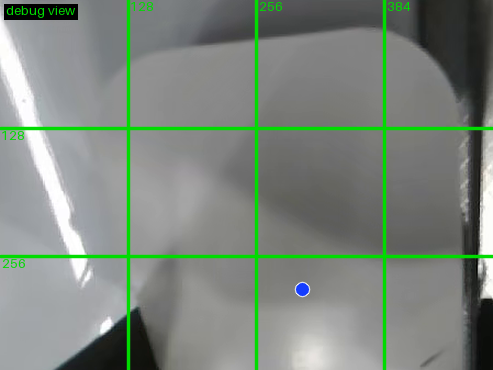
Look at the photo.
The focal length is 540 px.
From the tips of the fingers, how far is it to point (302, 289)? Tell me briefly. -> Close to 0.030 meters.
